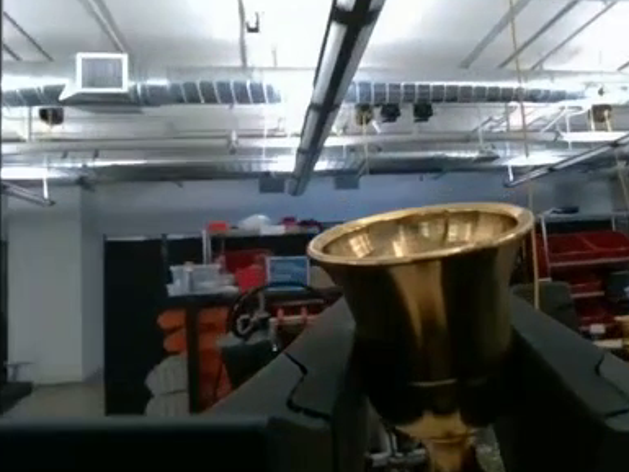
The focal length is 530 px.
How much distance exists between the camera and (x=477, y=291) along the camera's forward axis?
0.071 m

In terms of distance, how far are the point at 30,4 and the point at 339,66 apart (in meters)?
2.157

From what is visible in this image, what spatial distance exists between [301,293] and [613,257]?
390.9 centimetres

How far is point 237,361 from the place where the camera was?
56.5 cm

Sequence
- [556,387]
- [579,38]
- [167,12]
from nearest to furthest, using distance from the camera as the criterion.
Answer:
[556,387] → [167,12] → [579,38]

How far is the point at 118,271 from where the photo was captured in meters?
4.656

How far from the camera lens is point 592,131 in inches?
192.19

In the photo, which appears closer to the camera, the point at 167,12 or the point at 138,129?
the point at 167,12

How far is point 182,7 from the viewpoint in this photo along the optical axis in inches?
135.59

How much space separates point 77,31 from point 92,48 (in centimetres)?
20.7

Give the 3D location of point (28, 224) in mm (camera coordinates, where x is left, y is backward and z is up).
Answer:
(2749, -5399, 119)

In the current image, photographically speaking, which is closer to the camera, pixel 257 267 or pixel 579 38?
pixel 257 267

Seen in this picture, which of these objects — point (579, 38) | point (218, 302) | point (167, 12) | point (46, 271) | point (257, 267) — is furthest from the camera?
point (46, 271)

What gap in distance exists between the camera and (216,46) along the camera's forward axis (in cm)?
390.4

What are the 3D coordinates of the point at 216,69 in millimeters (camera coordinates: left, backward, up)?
(733, -4052, 1272)

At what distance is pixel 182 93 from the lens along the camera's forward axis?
4092mm

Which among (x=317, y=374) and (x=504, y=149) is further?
(x=504, y=149)

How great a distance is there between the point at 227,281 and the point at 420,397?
2571 mm

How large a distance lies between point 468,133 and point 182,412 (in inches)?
147.89

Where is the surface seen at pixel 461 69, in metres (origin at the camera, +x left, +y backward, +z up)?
(-1.286, -4.419, 1.454)

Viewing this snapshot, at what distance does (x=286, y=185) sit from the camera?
17.754 feet

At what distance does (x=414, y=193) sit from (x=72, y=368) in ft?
11.865

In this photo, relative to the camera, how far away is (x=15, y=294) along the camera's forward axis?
5.203 meters
